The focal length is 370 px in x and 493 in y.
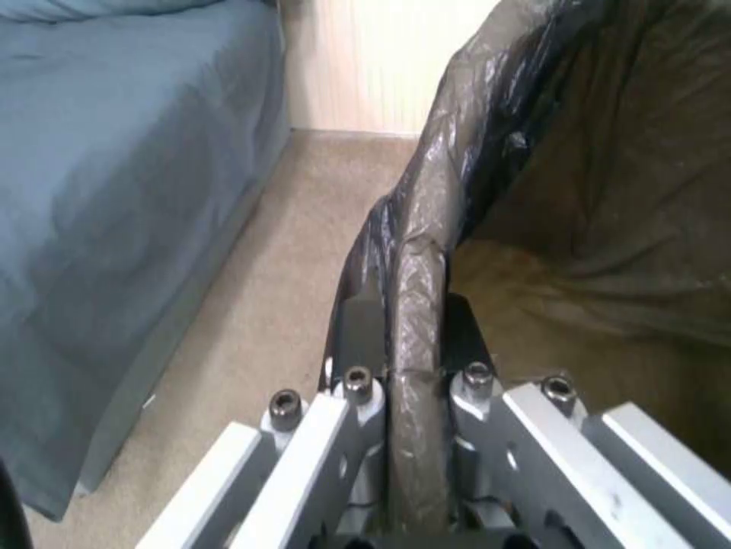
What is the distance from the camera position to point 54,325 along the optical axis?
0.400m

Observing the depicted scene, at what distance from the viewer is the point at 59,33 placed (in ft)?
2.299

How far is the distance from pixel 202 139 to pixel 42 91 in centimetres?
23.2

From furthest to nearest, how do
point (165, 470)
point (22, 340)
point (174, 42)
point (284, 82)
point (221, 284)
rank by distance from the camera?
point (284, 82)
point (221, 284)
point (174, 42)
point (165, 470)
point (22, 340)

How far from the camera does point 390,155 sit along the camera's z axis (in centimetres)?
95.4

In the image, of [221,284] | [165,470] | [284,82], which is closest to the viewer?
[165,470]

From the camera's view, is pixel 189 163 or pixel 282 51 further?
pixel 282 51

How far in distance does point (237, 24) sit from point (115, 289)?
1.464 ft

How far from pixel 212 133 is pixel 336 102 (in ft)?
1.400

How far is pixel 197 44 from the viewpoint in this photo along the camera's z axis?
0.641 m

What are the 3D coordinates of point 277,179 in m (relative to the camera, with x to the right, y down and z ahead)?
(-0.216, -0.186, 0.928)

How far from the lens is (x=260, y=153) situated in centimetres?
77.7

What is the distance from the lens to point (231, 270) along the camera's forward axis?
765mm

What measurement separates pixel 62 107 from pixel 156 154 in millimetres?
150

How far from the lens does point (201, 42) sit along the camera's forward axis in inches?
25.44

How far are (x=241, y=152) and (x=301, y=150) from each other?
12.27 inches

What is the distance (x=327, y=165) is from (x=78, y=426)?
0.663 metres

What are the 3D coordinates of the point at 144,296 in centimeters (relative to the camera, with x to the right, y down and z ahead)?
(-30.4, 1.6, 51.7)

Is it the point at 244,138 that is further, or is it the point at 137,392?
the point at 244,138

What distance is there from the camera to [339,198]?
0.869 metres

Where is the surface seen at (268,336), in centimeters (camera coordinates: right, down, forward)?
(-17.2, 7.5, 67.1)

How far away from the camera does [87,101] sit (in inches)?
21.04

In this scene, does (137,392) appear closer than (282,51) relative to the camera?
Yes
